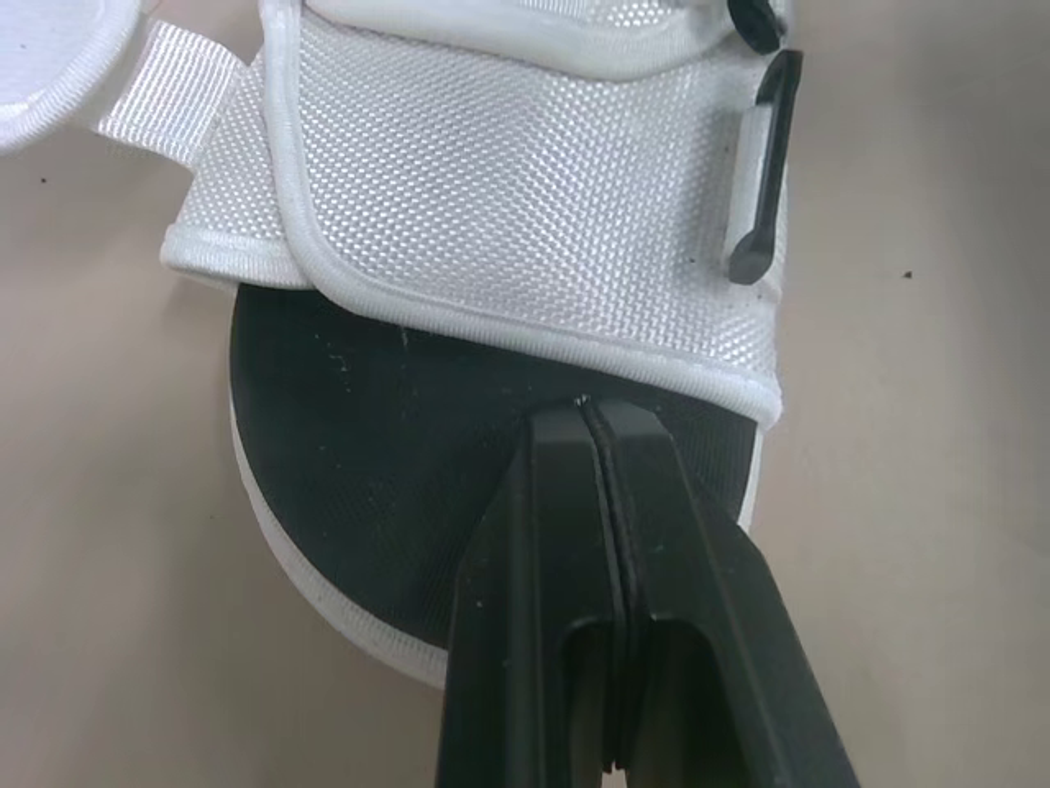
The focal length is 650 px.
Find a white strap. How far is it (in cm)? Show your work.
Pixel: (176, 77)
Edges: (118, 67), (215, 120)
Span in pixels = sqrt((215 - 118)^2 + (120 - 67)^2) = 111 px
Real span: about 2.2 cm
Depth = focal length * real span / span in pixels = 650 * 2.2 / 111 = 12.9 cm
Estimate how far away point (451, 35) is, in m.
0.11
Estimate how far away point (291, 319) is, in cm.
10.9
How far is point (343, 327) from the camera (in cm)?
10.7
